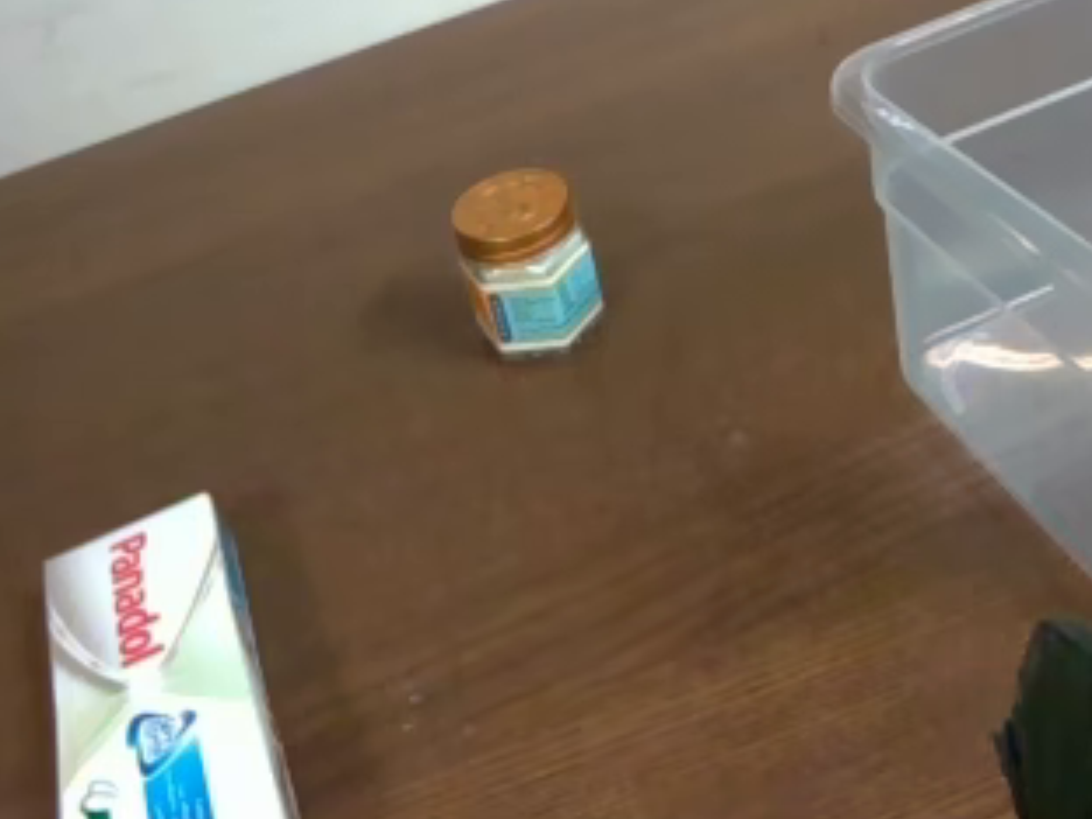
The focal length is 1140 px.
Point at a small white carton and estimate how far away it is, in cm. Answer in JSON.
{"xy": [176, 813], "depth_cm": 24.7}
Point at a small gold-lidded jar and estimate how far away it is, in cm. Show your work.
Pixel: (526, 253)
Opposite edges: (502, 173), (553, 351)
Size in pixels = √((553 - 502)² + (351 - 173)²) = 185 px
True size ≈ 6.2 cm
Depth = focal length · true size / size in pixels = 1140 · 6.2 / 185 = 38.2 cm
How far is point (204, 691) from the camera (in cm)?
27.1
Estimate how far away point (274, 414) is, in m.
0.39
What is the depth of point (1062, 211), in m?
0.33
